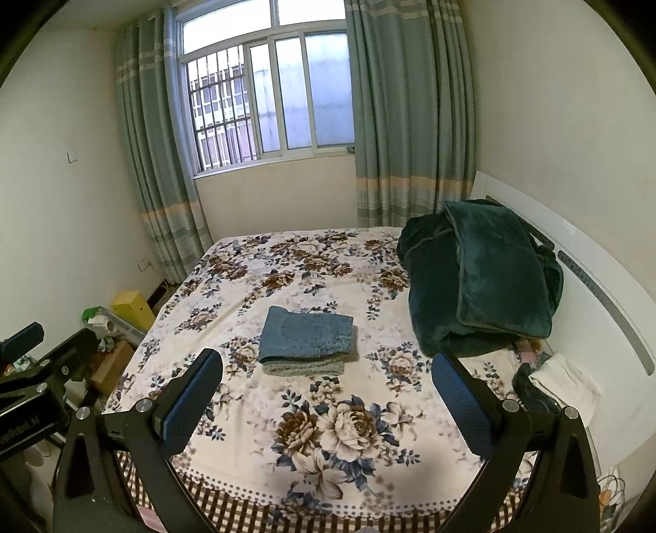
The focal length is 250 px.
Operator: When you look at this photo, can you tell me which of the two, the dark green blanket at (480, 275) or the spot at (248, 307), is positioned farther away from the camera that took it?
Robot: the spot at (248, 307)
